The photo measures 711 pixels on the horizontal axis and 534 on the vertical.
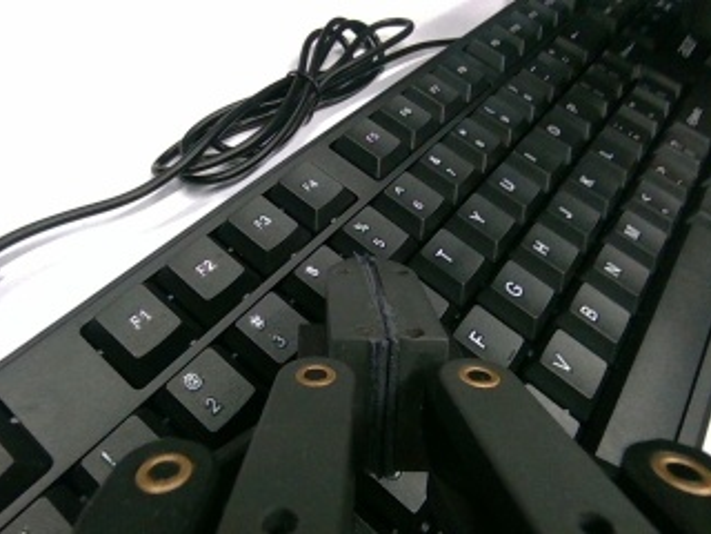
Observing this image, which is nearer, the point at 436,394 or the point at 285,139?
the point at 436,394

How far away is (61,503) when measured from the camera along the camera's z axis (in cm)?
8.0

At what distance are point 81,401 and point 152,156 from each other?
0.299ft

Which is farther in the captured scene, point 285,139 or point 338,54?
point 338,54

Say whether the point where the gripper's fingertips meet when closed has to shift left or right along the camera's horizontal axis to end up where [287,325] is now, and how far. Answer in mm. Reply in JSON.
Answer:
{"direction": "left", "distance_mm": 17}

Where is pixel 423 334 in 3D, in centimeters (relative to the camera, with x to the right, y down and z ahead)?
(1.0, 1.1, 7.7)

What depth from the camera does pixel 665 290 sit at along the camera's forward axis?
14.0cm

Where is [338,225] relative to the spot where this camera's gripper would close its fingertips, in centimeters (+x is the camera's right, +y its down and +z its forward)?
(-0.7, -1.9, 1.6)

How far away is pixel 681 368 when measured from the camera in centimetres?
12.7

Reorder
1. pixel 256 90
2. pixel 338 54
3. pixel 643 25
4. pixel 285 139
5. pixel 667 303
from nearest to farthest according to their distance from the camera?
1. pixel 667 303
2. pixel 285 139
3. pixel 256 90
4. pixel 338 54
5. pixel 643 25

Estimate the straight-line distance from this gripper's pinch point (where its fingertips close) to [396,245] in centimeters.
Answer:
2.0

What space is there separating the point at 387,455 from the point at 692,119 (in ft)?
0.637

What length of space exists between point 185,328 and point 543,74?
16.6 cm

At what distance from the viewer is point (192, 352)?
101mm

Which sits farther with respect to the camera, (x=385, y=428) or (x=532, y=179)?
(x=532, y=179)

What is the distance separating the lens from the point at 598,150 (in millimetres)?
171

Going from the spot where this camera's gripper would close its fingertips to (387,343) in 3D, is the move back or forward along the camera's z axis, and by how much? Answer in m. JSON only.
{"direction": "back", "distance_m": 0.039}

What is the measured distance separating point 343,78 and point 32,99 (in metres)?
0.113

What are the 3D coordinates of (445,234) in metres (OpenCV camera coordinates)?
(0.024, -0.009, 0.132)

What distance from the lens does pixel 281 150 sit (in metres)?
0.169

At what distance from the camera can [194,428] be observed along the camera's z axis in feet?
0.302

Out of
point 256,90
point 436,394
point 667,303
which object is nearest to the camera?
point 436,394

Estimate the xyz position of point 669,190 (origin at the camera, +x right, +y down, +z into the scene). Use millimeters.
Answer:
(104, -26, 166)

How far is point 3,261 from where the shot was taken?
12.3 centimetres

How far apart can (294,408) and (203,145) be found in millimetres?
110

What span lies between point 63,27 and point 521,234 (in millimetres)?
193

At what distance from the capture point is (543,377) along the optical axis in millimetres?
116
